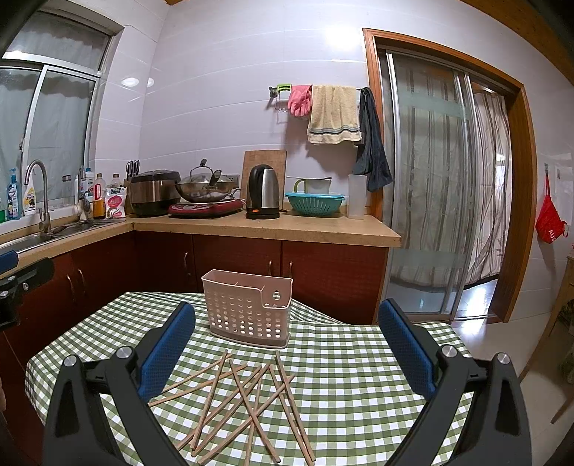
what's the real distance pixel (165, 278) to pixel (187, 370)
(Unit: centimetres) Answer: 68.3 centimetres
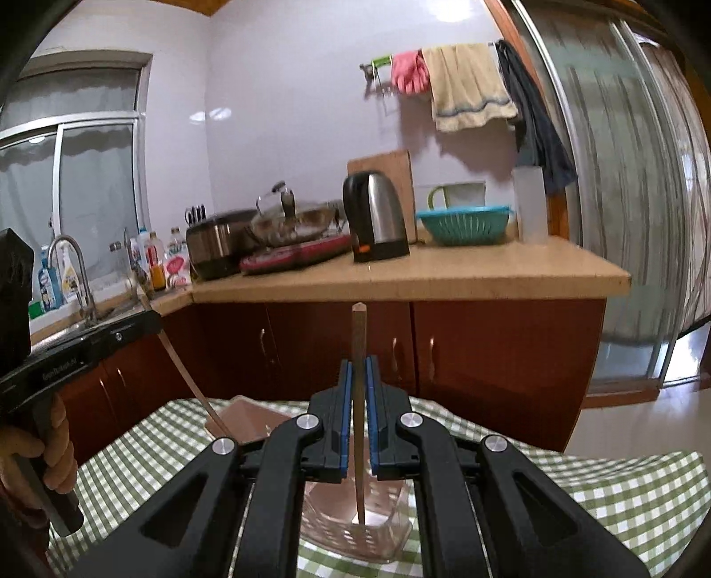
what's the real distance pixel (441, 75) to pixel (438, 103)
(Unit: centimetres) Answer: 11.4 centimetres
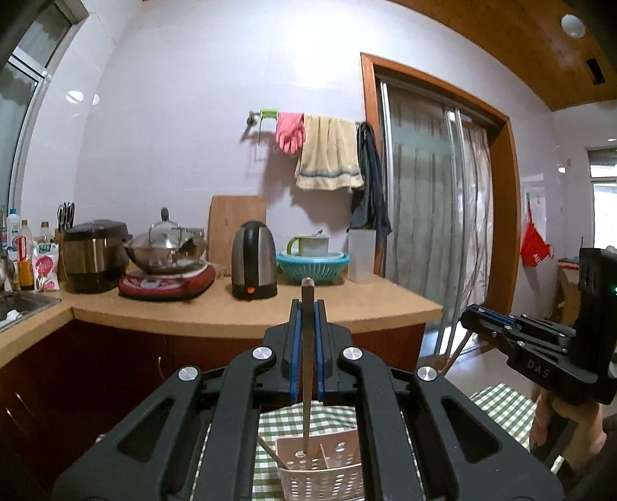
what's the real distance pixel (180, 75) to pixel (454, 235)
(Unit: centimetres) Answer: 201.0 centimetres
